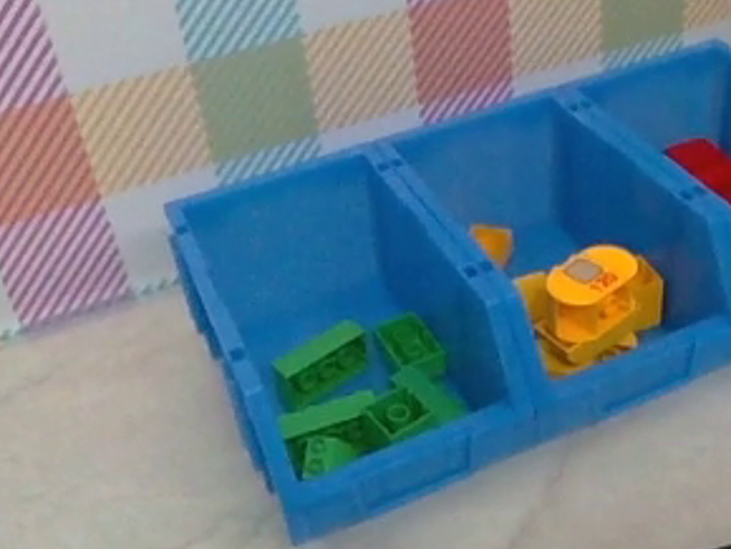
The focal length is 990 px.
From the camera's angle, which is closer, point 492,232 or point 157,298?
point 492,232

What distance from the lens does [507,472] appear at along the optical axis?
60.2 centimetres

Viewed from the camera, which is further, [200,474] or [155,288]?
[155,288]

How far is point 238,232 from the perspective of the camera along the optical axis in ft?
2.216

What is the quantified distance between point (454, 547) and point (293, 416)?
125 millimetres

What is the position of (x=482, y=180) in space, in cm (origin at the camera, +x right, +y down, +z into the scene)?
(8.8, -7.0, 73.0)

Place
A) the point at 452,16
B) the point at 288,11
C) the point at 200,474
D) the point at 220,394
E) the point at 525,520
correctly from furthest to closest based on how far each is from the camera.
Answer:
the point at 452,16, the point at 288,11, the point at 220,394, the point at 200,474, the point at 525,520

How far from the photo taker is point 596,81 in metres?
0.731

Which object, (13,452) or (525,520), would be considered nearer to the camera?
(525,520)

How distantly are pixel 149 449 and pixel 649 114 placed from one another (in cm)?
44.5

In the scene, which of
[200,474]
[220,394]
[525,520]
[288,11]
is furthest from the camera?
[288,11]

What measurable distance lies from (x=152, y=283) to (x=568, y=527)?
407mm

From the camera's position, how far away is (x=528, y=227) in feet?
2.529

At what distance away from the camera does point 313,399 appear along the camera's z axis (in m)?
0.663

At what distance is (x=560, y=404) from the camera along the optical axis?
56.5 cm

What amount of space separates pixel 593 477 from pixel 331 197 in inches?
10.07

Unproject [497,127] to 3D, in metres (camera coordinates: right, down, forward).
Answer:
(0.097, -0.107, 0.711)

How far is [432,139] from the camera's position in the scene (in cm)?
69.7

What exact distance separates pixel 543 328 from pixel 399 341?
0.336 ft

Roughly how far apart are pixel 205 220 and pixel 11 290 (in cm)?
20.5

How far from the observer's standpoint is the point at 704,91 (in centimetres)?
76.9

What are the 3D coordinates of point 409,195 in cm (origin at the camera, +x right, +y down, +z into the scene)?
(3.0, -5.2, 64.9)

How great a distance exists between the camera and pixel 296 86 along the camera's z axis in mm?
770
